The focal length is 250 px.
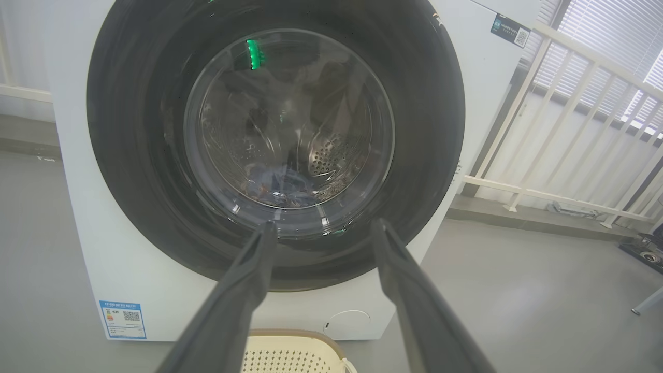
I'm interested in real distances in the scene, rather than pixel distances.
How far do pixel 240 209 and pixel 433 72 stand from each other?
13.56 inches

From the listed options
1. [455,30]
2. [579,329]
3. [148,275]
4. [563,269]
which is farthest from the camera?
[563,269]

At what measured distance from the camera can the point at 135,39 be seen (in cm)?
24.6

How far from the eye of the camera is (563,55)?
129.3 cm

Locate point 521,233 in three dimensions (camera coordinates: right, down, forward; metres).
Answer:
(1.169, 0.210, 1.535)

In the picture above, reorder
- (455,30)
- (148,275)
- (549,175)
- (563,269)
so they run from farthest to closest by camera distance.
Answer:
(549,175)
(563,269)
(148,275)
(455,30)

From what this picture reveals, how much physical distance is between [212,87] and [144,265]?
302mm

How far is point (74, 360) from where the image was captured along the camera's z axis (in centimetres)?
43.9

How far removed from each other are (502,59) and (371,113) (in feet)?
0.660

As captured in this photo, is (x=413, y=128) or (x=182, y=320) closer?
(x=413, y=128)

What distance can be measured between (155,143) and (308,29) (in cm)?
23.4

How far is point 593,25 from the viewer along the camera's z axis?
1.210 metres

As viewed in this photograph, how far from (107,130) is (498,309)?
3.697 feet

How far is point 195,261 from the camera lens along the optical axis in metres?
0.378

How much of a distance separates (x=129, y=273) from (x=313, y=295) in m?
0.317

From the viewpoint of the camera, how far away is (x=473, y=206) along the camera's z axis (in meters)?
1.563

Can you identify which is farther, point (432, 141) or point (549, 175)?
point (549, 175)

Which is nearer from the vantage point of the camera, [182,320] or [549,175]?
[182,320]

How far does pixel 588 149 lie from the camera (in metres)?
1.593

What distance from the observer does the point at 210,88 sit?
0.322 meters

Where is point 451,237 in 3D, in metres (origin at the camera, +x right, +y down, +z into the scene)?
(0.608, 0.192, 1.279)

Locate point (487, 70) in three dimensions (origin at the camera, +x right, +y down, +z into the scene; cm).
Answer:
(22.2, -18.7, 35.3)

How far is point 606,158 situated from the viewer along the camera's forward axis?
1653 mm
